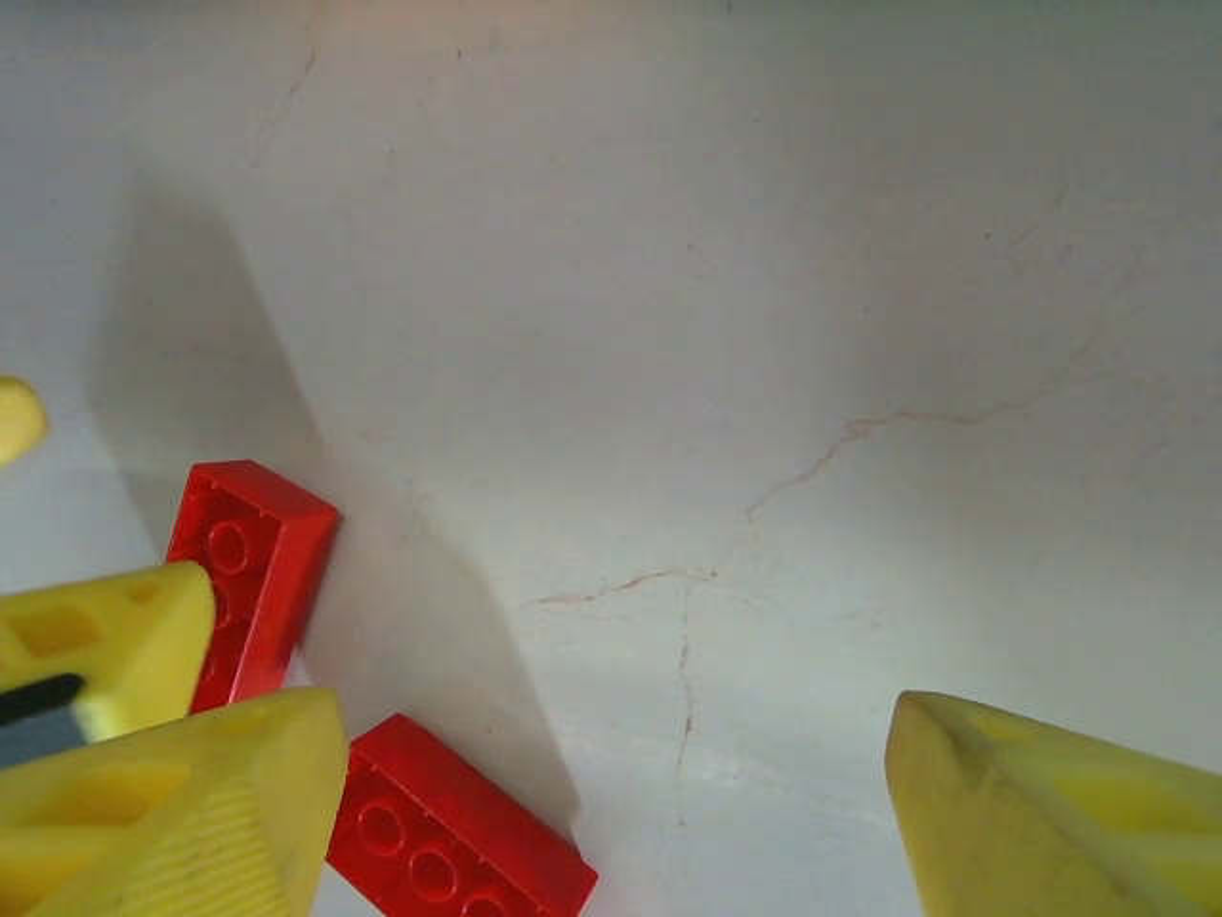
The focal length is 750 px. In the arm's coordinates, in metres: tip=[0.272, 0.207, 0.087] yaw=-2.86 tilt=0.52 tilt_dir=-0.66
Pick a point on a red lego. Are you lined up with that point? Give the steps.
Red lego: at (430, 841)
Going straight down, the gripper lands at: (726, 596)
Error right in the picture ≈ -0.064 m
Error up in the picture ≈ -0.058 m
Picture right, in the arm's axes = (cos(yaw), sin(yaw)) = (cos(-2.86), sin(-2.86)) = (-0.961, -0.278)
Picture up, in the arm's axes = (-sin(yaw), cos(yaw)) = (0.278, -0.961)
Move = error right × picture right + error up × picture up = -0.064 × (-0.961, -0.278) + (-0.058) × (0.278, -0.961) = (0.045, 0.074) m
Goal = tip + move = (0.272, 0.207) + (0.045, 0.074) = (0.317, 0.281) m
Distance to move = √(0.045² + 0.074²) = 0.087 m
Lined up (within 0.02 m)? 0.087 ≥ 0.02, so no
